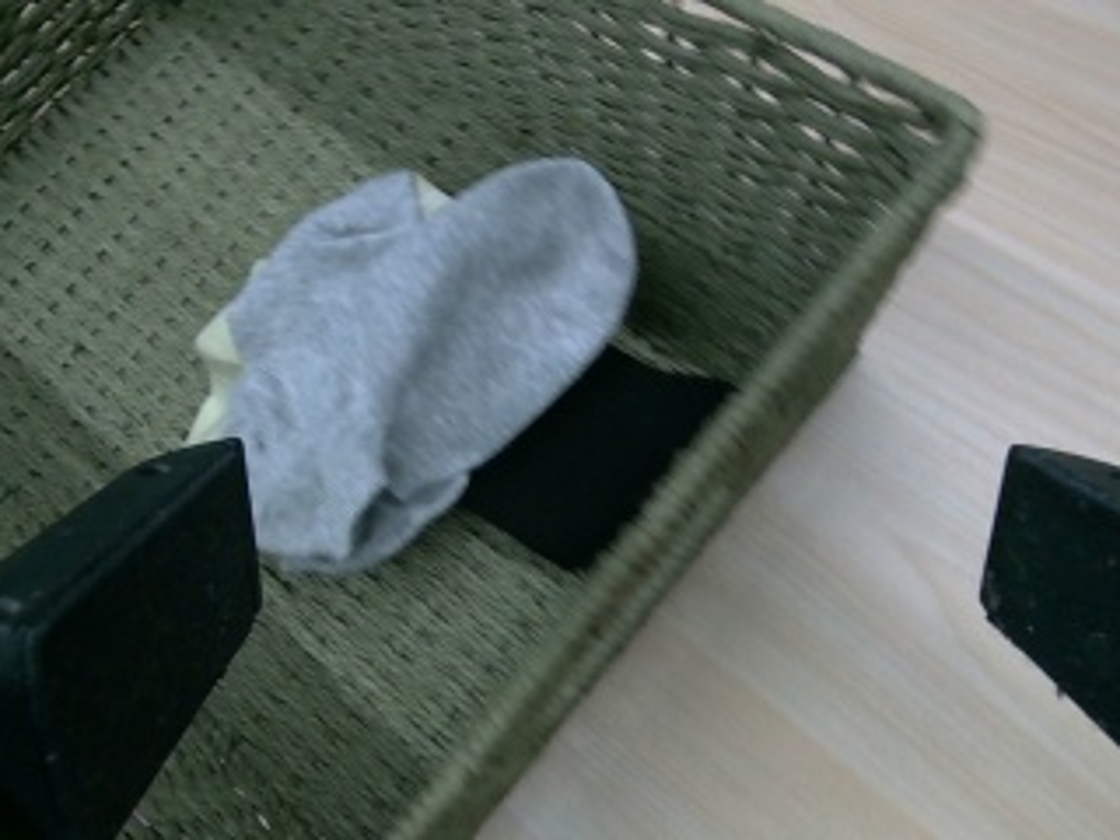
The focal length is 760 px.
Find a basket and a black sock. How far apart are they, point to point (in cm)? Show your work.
Basket: pixel (789, 351), depth: about 15.5 cm
Black sock: pixel (593, 460), depth: about 24.5 cm
Gap across the image: about 4.4 cm
Depth gap = 24.5 - 15.5 = 9.0 cm
Distance = sqrt(gap across the image^2 + depth gap^2) = sqrt(4.4^2 + 9.0^2) = 10.0 cm
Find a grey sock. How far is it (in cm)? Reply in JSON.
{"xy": [425, 344], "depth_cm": 23.7}
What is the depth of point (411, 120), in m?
0.333
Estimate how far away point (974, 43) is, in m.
0.301
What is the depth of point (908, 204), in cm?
15.8
